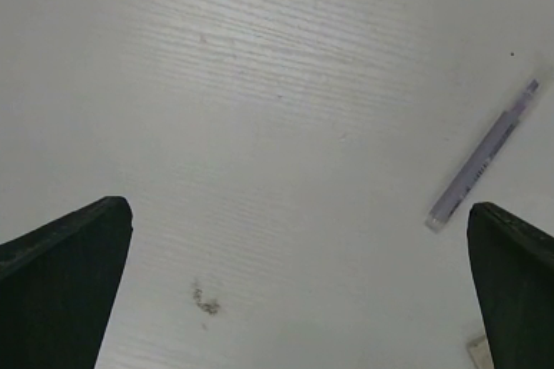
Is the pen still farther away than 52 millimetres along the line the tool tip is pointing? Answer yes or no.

Yes

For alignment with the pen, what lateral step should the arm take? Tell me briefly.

Approximately 102 millimetres to the right.

